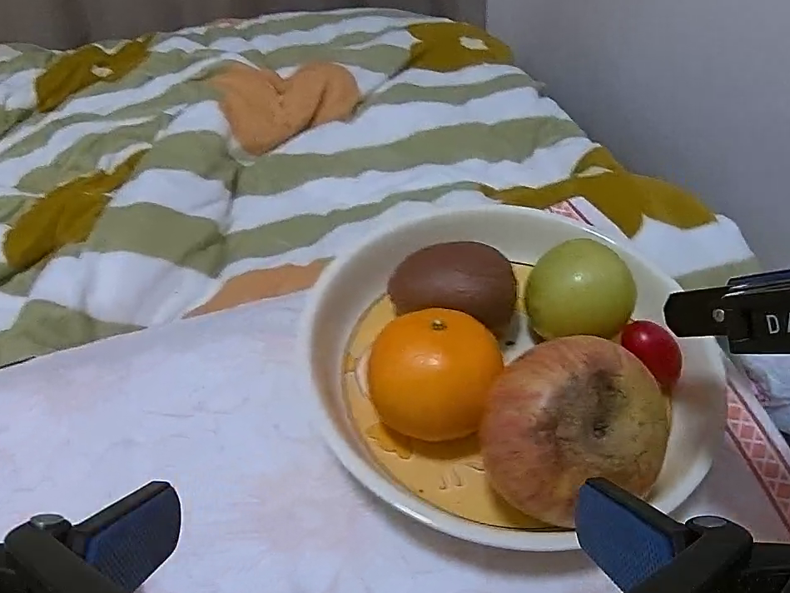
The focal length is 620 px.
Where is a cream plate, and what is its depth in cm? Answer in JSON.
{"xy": [325, 299], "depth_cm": 28.9}
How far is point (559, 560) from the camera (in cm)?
23.7
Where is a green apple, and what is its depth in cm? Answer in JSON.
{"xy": [579, 291], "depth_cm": 27.6}
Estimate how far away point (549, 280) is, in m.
0.282
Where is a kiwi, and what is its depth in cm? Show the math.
Pixel: (450, 282)
Edges: (395, 268), (516, 296)
Span in the image = √((516 - 395)² + (296 - 268)²) = 124 px
Physical span ≈ 5.9 cm
Depth = focal length × physical span / span in the image = 620 × 5.9 / 124 = 29.5 cm
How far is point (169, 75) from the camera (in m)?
0.903
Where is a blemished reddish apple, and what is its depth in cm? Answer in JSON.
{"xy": [575, 432], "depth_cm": 19.8}
